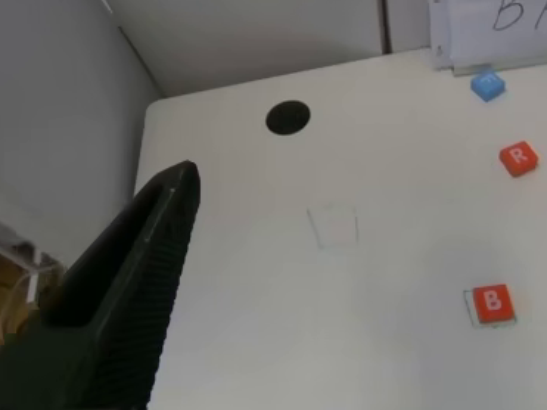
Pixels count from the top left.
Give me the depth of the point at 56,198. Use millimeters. 495
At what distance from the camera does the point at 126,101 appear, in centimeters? 66.5
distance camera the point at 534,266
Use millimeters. 436
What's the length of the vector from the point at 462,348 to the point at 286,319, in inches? 6.7
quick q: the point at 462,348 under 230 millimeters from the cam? No
